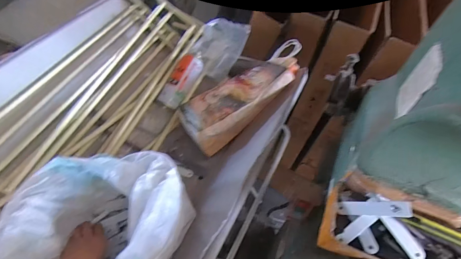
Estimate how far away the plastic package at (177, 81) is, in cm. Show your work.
Edge pixels: (198, 53), (164, 105)
Real size ≈ 17.2 cm
Apparent size = √((198 − 164)² + (105 − 53)²) = 62 px
Focal length ≈ 300 px
Depth = focal length × real size ÷ apparent size = 300 × 17.2 ÷ 62 = 83.2 cm
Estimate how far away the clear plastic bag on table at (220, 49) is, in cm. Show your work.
Edge pixels: (241, 23), (208, 76)
Real size ≈ 18.8 cm
Apparent size = √((241 − 208)² + (76 − 23)²) = 62 px
Depth = focal length × real size ÷ apparent size = 300 × 18.8 ÷ 62 = 91.0 cm
